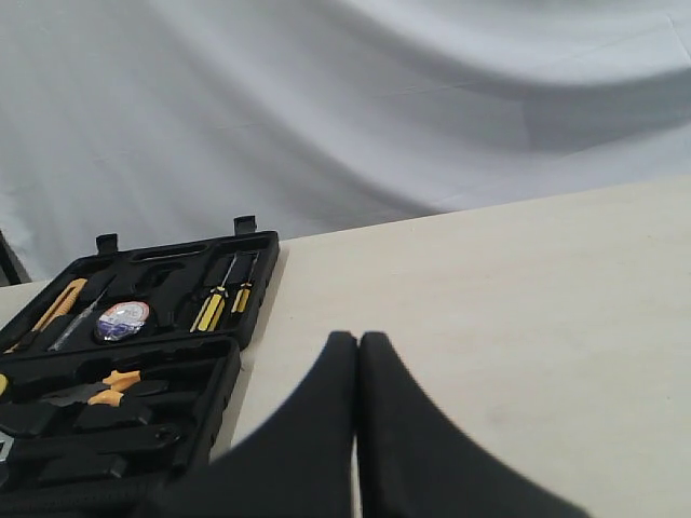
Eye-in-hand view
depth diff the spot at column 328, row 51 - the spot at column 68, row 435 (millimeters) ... 443
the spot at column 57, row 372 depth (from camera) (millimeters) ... 475
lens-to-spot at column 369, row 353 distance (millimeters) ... 104
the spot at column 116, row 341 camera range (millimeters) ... 508
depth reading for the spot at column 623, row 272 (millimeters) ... 512
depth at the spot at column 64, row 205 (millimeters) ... 1069
